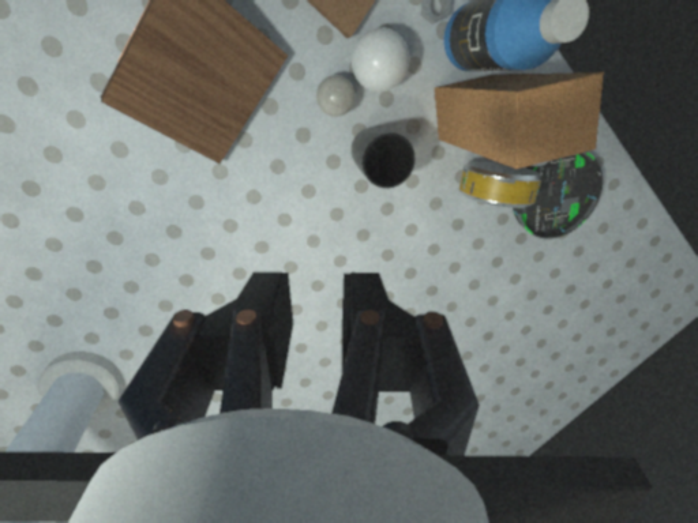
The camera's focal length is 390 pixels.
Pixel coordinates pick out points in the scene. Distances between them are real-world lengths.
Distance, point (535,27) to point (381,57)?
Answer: 12.9 centimeters.
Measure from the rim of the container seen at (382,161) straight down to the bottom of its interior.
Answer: 6.7 centimeters.
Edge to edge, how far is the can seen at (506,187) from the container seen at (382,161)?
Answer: 7.5 centimeters.
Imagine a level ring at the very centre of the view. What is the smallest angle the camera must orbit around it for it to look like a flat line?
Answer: 63 deg.
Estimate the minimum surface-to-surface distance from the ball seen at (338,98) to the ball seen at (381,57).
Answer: 0.7 centimeters.
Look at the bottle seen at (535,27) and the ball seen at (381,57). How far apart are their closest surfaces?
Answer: 5.0 centimeters.
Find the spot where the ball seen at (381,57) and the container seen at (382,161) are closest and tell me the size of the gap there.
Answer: 3.5 centimeters.
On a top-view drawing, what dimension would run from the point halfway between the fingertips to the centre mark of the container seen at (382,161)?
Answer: 10.1 centimeters.
